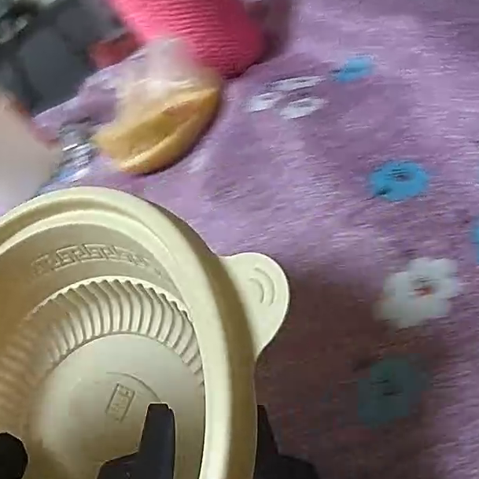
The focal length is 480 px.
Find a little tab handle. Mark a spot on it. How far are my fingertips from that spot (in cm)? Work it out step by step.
Where the fingertips would meet: pixel (203, 425), depth ~ 12.9 cm
Little tab handle: pixel (259, 291), depth ~ 9.9 cm
Ahead = object depth - fingertip depth = 9.9 - 12.9 = -3.0 cm
Right of the fingertips ~ 1.1 cm
Down from the fingertips ~ -3.7 cm
Distance = sqrt(ahead**2 + right**2 + down**2) = sqrt((-3.0)**2 + 1.1**2 + (-3.7)**2) = 4.9 cm
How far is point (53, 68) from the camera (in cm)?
123.0
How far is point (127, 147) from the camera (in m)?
0.295
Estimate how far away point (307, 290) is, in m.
0.173
